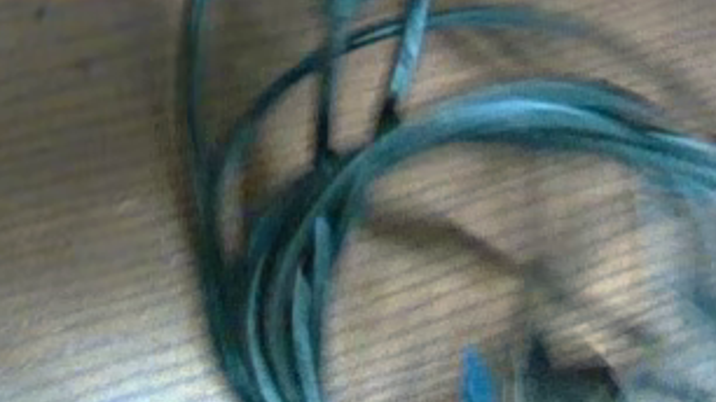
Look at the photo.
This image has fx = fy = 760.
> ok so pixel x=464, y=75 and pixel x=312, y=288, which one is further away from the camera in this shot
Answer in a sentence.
Comparing how far pixel x=464, y=75 and pixel x=312, y=288 are from the camera, the farther is pixel x=464, y=75.
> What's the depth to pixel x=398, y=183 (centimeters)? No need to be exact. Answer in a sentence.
The z-distance from the camera to pixel x=398, y=183 is 21 centimetres.
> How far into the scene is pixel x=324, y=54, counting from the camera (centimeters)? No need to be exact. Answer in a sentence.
The range from the camera to pixel x=324, y=54 is 20 centimetres.
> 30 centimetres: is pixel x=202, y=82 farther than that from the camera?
Nope
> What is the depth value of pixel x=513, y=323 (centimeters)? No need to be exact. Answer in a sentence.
The depth of pixel x=513, y=323 is 22 centimetres.
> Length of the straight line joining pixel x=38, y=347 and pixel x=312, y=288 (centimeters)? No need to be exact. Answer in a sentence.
Taking depth into account, pixel x=38, y=347 and pixel x=312, y=288 are 7 centimetres apart.
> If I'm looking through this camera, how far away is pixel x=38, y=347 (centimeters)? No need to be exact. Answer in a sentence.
Pixel x=38, y=347 lies at roughly 17 centimetres from the camera.
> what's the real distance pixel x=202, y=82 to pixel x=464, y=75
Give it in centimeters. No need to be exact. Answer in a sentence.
The real-world distance between pixel x=202, y=82 and pixel x=464, y=75 is approximately 8 centimetres.
